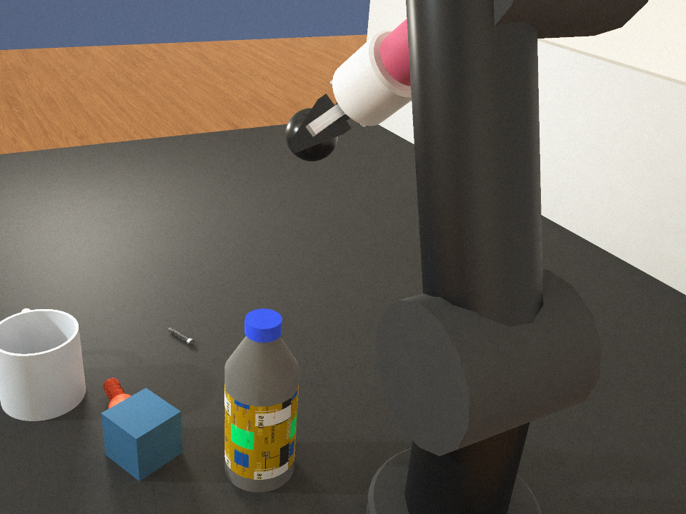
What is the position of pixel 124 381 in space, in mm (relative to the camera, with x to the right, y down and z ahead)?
(-227, 130, 755)

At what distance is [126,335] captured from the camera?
82.8 centimetres

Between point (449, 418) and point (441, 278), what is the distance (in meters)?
0.09

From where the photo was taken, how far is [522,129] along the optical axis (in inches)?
18.04

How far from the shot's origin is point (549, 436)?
72.9 centimetres

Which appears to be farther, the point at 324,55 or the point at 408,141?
the point at 324,55

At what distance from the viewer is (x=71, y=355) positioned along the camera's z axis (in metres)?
0.69

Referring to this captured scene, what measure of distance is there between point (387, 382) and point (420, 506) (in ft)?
0.35

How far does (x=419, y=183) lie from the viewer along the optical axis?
1.618ft

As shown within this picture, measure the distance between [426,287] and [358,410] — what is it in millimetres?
275

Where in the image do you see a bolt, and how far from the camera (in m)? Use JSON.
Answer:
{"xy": [181, 336], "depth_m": 0.824}

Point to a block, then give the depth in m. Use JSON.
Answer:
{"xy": [142, 433], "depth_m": 0.620}

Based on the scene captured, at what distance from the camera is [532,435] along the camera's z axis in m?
0.73

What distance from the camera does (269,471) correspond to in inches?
24.67

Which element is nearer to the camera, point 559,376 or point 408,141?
point 559,376

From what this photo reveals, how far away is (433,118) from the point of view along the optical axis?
46.5 cm

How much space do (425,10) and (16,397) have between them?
512mm

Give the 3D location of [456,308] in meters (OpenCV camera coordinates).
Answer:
(0.075, 0.034, 0.481)
